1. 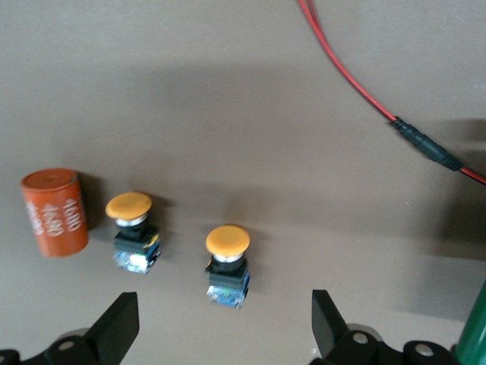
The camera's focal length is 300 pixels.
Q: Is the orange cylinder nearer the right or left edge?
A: Left
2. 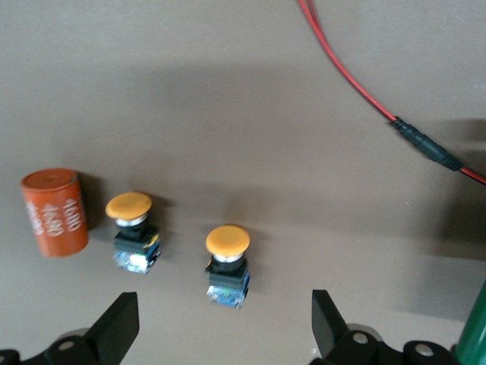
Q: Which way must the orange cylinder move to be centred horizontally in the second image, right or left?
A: Right
